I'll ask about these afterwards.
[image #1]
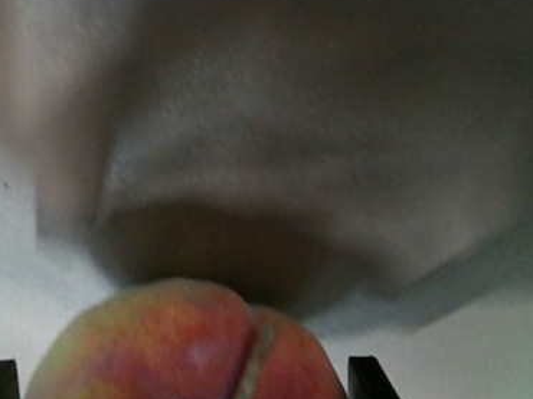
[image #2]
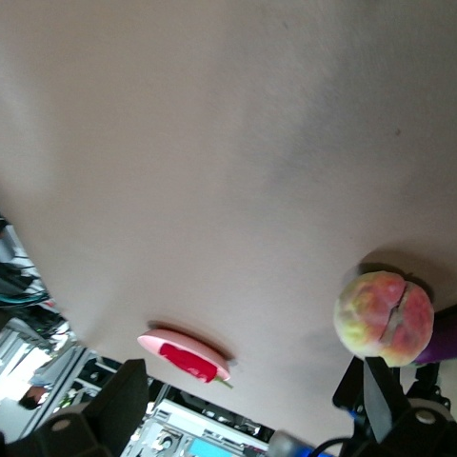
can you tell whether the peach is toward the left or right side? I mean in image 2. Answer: Right.
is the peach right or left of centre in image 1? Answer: Left.
